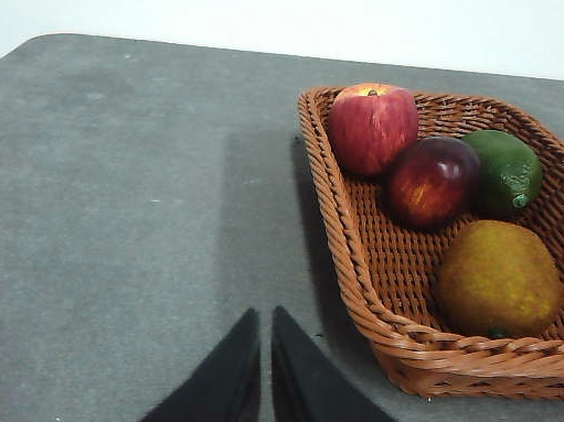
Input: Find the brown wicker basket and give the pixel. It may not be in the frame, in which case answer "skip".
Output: column 392, row 317
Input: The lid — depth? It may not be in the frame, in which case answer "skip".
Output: skip
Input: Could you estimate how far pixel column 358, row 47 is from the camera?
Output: approx. 71.5 centimetres
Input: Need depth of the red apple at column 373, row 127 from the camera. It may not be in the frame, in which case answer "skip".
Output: approx. 36.6 centimetres
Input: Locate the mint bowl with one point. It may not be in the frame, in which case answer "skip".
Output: skip
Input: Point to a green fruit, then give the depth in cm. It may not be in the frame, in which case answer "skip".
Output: column 503, row 170, 35.0 centimetres
